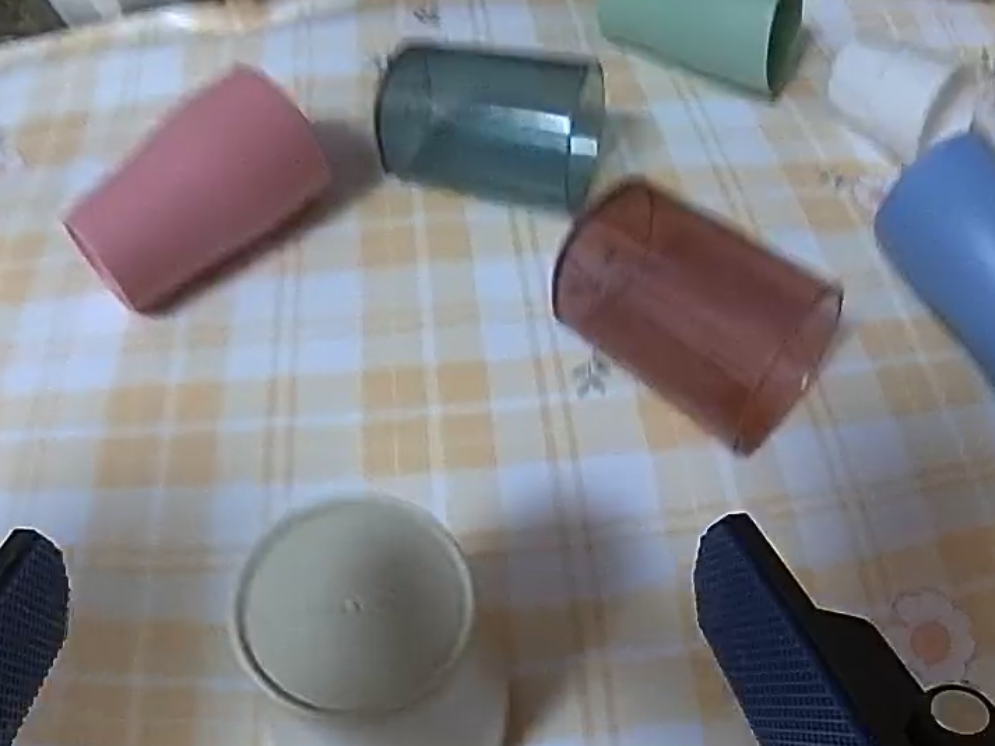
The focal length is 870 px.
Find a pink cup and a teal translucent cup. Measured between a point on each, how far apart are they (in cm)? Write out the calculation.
Pink cup: pixel (200, 210), depth ~ 35.7 cm
Teal translucent cup: pixel (489, 133), depth ~ 36.4 cm
Offset across the image ~ 12.7 cm
Depth offset = 36.4 - 35.7 = 0.7 cm
Distance = sqrt(offset across the image**2 + depth offset**2) = sqrt(12.7**2 + 0.7**2) = 12.7 cm
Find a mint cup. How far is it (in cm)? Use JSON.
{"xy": [703, 21], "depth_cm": 41.3}
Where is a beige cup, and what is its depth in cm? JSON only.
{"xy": [375, 678], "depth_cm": 16.5}
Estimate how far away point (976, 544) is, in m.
0.259
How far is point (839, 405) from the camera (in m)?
0.307
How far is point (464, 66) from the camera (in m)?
0.370
